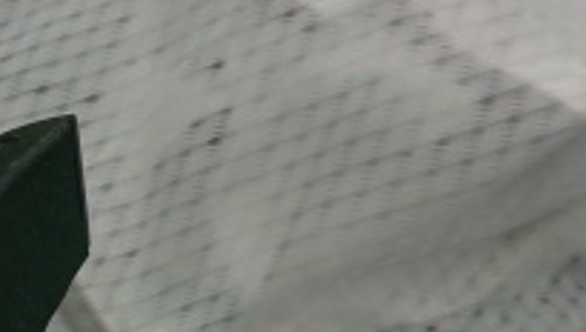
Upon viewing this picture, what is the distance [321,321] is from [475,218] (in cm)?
4.1

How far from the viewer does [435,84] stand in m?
0.137

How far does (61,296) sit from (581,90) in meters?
0.112

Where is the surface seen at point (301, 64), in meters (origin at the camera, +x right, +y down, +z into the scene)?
(0.002, -0.024, 0.144)

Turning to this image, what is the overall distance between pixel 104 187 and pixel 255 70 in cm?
4.7

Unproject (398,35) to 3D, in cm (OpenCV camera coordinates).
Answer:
(2.4, -3.0, 14.0)

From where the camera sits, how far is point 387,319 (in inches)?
5.57

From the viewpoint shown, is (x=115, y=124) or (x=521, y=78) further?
(x=115, y=124)

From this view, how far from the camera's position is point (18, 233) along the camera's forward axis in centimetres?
7.8

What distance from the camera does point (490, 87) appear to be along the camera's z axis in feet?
0.443

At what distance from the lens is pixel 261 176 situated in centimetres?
14.4

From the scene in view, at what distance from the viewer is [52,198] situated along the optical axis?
0.284 feet

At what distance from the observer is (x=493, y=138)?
134mm

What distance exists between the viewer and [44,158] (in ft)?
0.275

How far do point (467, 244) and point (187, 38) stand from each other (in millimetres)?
84

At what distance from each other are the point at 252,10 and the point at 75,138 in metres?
0.069

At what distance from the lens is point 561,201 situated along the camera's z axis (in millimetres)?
150

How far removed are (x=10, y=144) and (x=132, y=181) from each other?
0.068 meters

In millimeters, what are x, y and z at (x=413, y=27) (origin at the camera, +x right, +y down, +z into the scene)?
(28, -32, 140)
